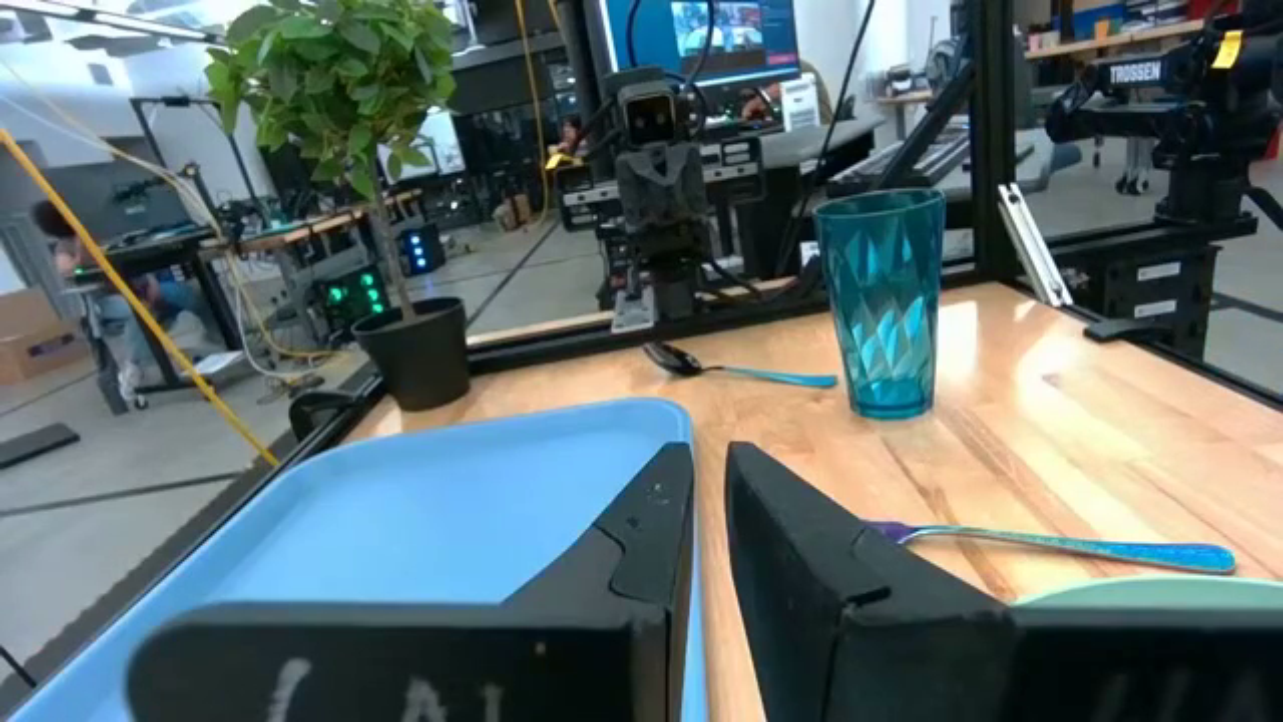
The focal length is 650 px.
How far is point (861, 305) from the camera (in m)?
0.457
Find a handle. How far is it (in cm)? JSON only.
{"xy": [1191, 558], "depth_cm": 30.2}
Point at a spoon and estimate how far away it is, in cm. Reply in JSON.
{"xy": [666, 353], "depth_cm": 65.3}
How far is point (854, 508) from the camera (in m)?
0.391
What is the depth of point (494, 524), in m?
0.454
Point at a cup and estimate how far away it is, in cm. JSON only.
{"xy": [879, 227], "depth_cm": 42.9}
